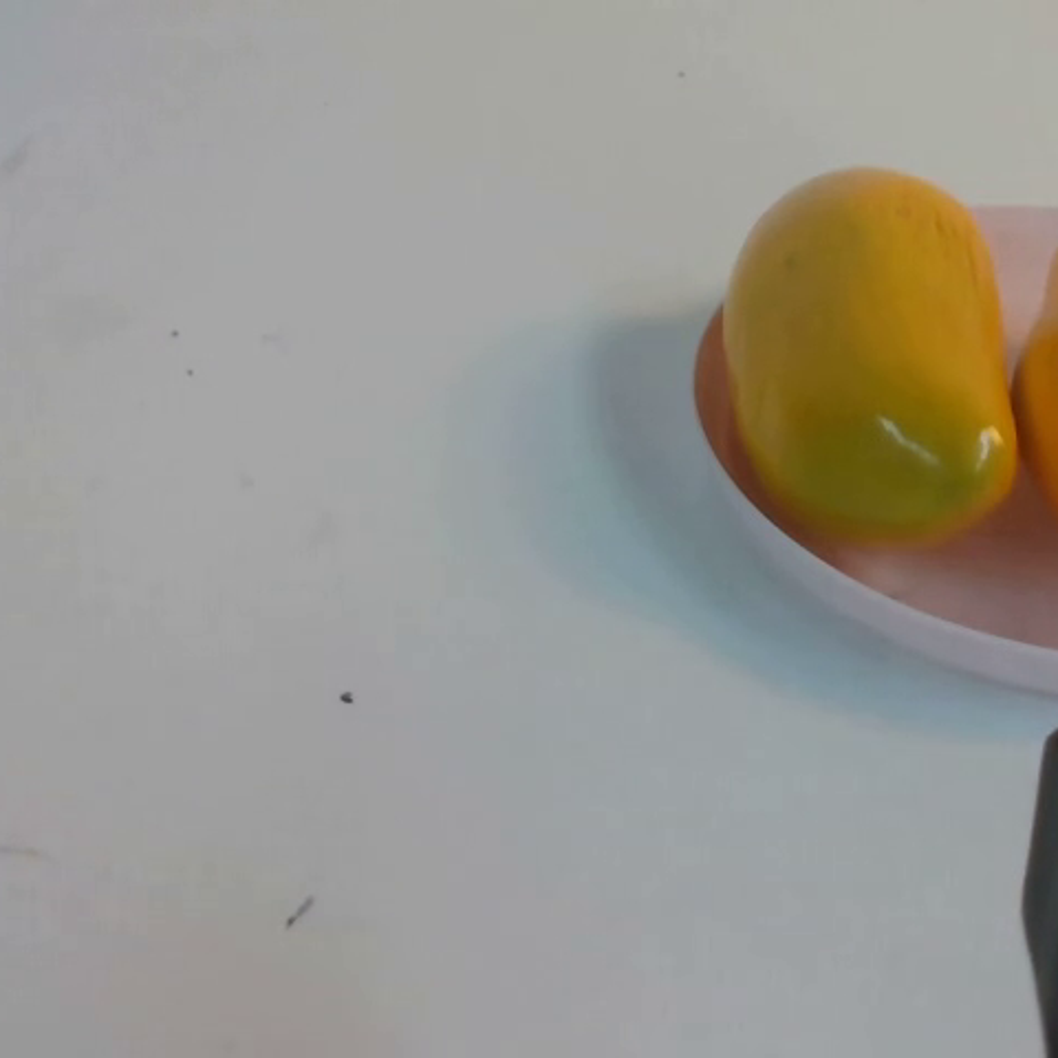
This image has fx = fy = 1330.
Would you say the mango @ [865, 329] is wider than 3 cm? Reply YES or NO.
YES

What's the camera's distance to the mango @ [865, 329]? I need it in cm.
28.3

